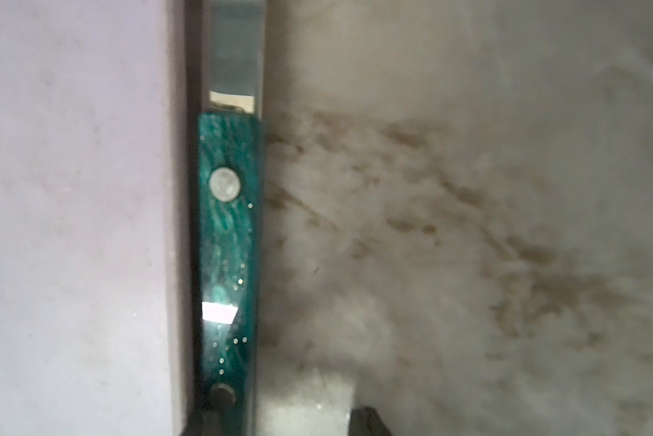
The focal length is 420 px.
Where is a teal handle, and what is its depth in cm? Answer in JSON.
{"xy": [230, 131], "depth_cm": 7.8}
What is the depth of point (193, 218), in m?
0.093
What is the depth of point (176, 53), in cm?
8.3
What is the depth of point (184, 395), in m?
0.103
